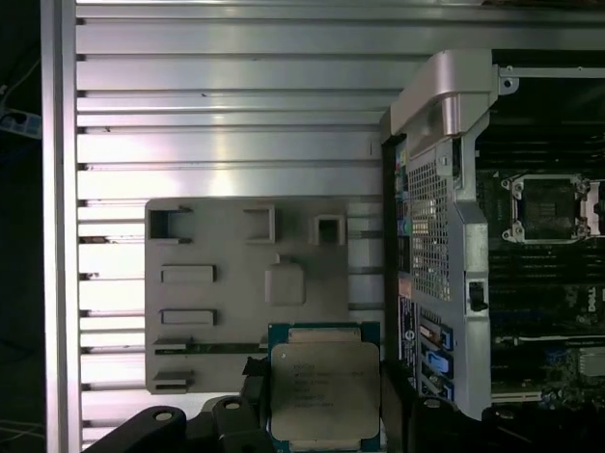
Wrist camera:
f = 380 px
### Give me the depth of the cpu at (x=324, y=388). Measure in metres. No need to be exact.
Approximately 0.14 metres.

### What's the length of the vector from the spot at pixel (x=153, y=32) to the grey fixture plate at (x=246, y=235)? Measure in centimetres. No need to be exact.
Just about 25 centimetres.

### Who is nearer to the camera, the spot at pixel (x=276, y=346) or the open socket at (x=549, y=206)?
The spot at pixel (x=276, y=346) is closer.

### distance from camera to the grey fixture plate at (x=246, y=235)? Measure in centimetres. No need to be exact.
Approximately 41 centimetres.

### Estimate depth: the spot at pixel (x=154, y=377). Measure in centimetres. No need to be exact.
The camera is 40 centimetres from the spot at pixel (x=154, y=377).

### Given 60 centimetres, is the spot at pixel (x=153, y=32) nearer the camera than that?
yes

